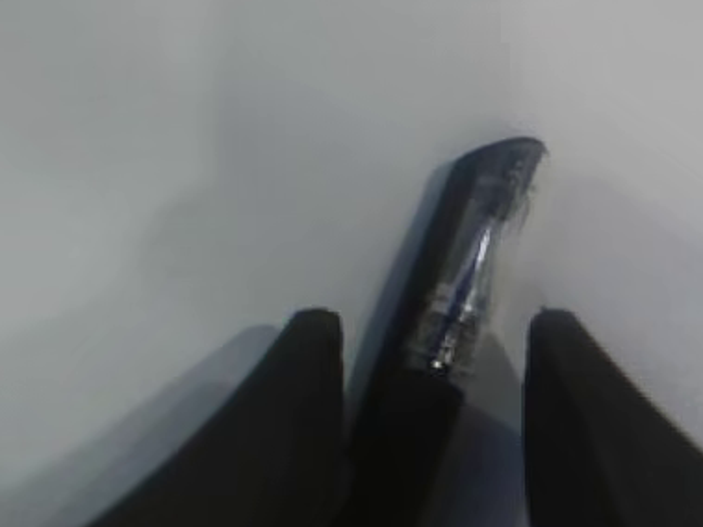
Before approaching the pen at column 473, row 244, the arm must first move 0.006 m right and 0.013 m up.
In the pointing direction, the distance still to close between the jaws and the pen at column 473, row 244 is 0.013 m.
